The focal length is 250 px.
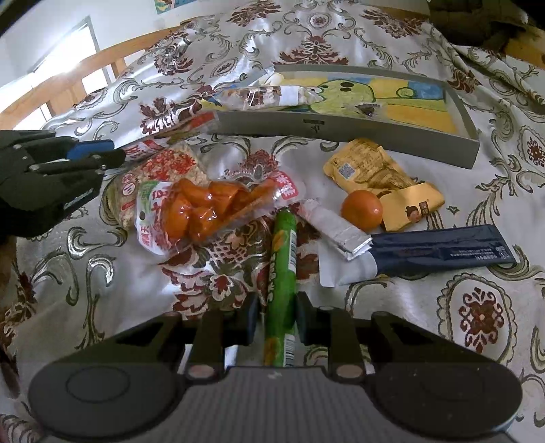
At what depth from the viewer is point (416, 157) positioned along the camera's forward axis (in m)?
0.22

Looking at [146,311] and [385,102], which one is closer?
[146,311]

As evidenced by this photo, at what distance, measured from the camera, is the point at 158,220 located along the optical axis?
192 mm

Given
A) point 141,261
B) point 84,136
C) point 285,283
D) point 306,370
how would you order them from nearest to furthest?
point 306,370 → point 285,283 → point 141,261 → point 84,136

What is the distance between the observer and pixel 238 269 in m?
0.18

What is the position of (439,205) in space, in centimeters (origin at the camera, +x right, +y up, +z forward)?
(14.4, 2.8, 18.9)

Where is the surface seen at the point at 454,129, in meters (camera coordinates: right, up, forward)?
(0.244, 0.148, 0.259)

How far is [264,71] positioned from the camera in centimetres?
43.0

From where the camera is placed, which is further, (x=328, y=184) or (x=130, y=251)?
(x=328, y=184)

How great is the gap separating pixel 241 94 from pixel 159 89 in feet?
0.87

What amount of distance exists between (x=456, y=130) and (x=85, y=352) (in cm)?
40.3

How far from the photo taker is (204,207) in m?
0.20

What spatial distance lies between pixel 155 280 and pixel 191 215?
60 mm

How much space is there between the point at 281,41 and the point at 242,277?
1.881ft

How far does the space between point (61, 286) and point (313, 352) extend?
212 mm

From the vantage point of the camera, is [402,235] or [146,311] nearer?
[146,311]

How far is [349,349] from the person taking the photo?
66 millimetres

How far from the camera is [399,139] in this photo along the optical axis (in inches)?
8.67

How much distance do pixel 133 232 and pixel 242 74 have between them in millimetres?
430

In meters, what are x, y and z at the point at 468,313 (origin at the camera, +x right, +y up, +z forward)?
(0.121, -0.048, 0.120)

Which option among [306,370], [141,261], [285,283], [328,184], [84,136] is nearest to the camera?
[306,370]

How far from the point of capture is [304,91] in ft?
1.06

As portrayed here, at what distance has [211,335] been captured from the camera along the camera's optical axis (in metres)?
0.07
